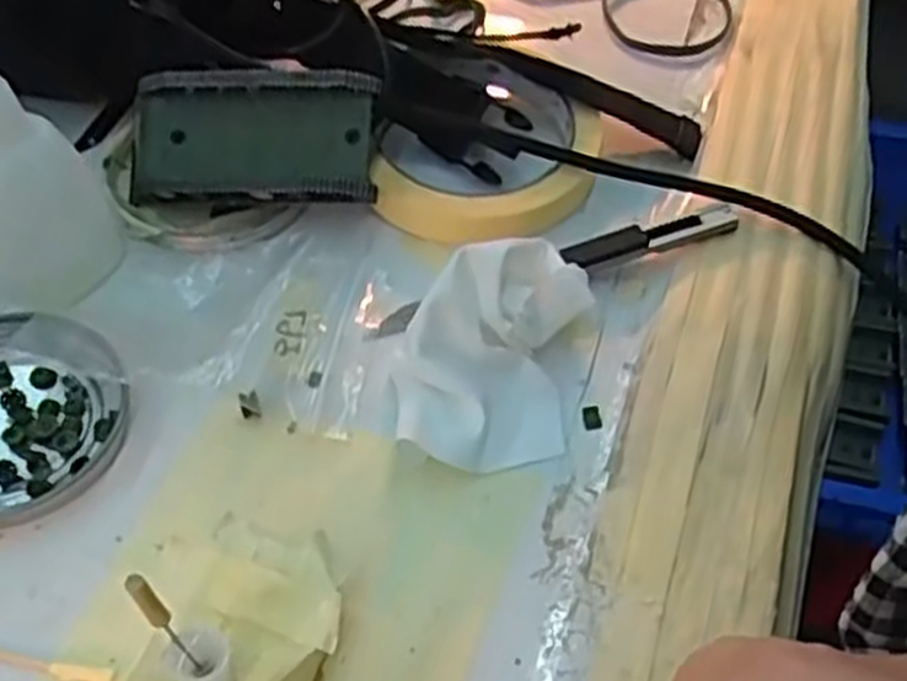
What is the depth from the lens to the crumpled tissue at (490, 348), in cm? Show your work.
Edge pixels: (490, 242), (490, 472)
Physical size across the line of sight ≈ 7.4 cm
Size in pixels = 472 − 242 = 230 px
Focal length ≈ 960 px
Depth = focal length × physical size / size in pixels = 960 × 7.4 / 230 = 30.9 cm
